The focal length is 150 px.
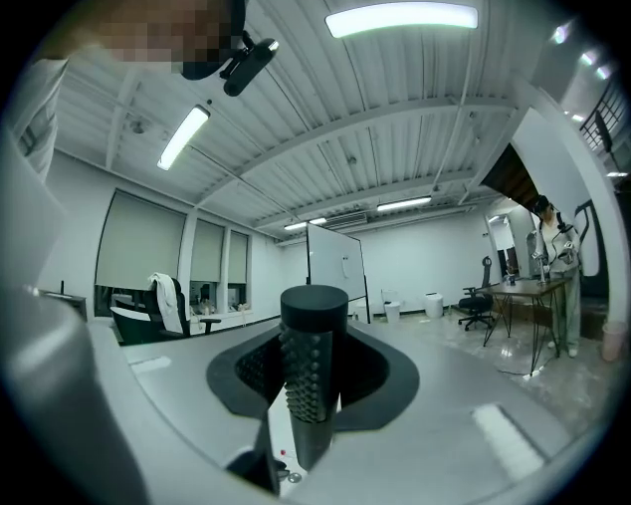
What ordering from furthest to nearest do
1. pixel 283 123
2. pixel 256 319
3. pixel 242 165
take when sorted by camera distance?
pixel 256 319 → pixel 242 165 → pixel 283 123

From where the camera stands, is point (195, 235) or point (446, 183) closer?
point (446, 183)

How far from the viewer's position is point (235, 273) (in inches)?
148.04

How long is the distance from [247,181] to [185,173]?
1.125 m

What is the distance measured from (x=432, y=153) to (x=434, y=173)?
628mm

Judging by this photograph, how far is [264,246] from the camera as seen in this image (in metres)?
4.592

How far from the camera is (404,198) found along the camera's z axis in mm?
3170

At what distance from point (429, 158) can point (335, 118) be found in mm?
1797

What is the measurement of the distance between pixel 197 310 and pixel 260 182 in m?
3.046

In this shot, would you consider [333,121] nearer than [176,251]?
Yes

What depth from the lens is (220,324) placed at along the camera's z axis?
2.955 meters

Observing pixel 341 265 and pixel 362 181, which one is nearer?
pixel 341 265

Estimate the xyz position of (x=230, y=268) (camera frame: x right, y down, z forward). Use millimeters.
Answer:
(-2217, 428, 3637)

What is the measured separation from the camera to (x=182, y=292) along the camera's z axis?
7.667 feet

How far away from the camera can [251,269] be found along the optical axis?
4020 mm

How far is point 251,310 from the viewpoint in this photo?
376.1 cm

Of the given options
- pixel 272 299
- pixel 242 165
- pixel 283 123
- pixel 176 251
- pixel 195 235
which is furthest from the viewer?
pixel 272 299

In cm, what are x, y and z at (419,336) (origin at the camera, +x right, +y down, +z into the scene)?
(172.8, 141.6, 205.1)

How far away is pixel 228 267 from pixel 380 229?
4.278 metres

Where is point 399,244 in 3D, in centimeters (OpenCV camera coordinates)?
(230.0, -20.6, 380.1)

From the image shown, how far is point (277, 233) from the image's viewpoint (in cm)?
488.2

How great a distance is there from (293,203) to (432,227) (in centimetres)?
373.2

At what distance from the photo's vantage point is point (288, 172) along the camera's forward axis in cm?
235.5
